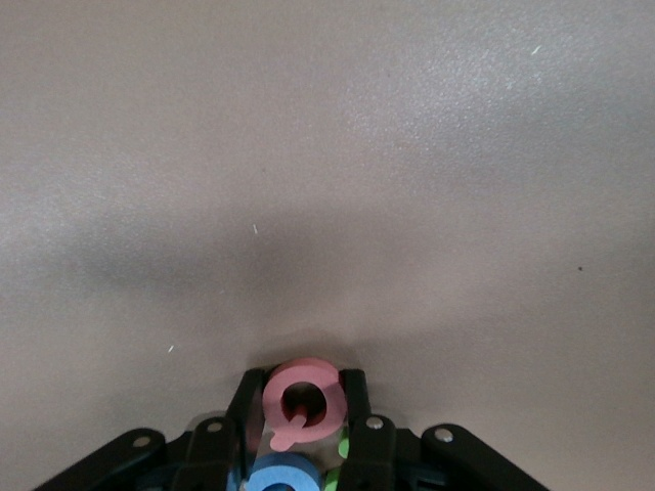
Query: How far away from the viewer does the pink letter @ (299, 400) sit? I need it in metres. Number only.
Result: 0.156
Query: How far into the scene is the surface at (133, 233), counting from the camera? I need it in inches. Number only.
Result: 5.9
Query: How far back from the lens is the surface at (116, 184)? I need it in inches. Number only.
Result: 5.8
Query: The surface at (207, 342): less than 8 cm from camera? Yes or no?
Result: No
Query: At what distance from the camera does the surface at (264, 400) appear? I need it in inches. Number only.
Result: 5.9
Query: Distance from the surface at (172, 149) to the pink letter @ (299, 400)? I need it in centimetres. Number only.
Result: 10.7
